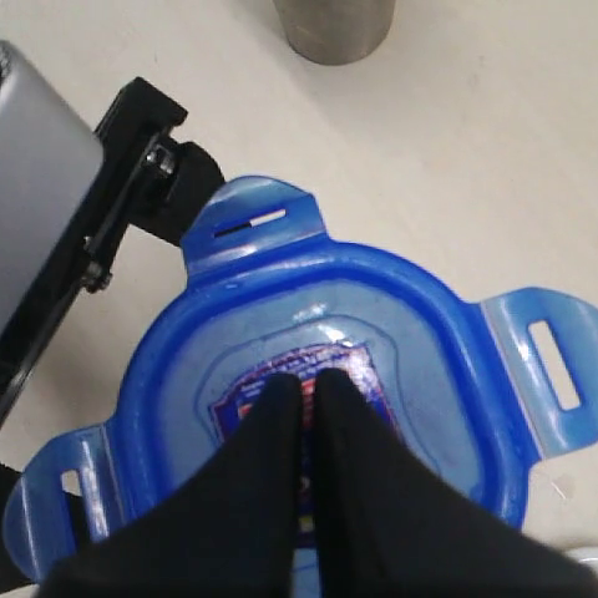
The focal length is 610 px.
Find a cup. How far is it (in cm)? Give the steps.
Pixel: (334, 26)
Edge pixels: (284, 33), (388, 33)
Size in the image = 388 - 284 = 104 px
Real size ~ 5.4 cm
Depth = focal length * real size / size in the image = 610 * 5.4 / 104 = 31.7 cm
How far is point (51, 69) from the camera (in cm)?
35.2
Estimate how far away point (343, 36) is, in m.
0.311
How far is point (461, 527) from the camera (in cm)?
6.5
